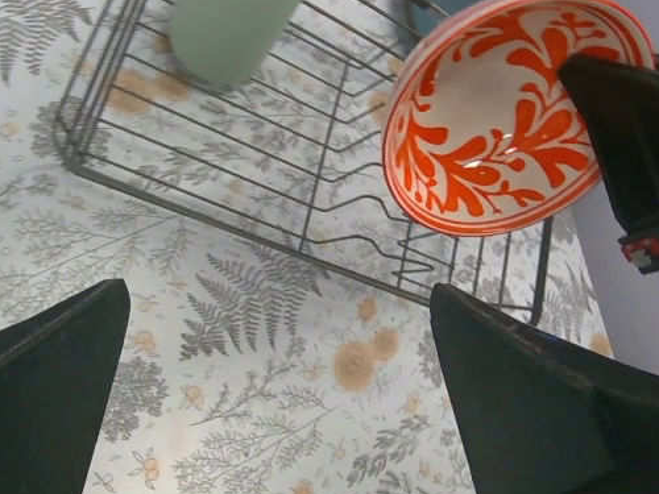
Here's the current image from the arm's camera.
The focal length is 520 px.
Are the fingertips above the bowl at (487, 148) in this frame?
no
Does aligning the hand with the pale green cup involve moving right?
no
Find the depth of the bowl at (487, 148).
approx. 26.2 centimetres
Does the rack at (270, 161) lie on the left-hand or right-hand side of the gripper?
left
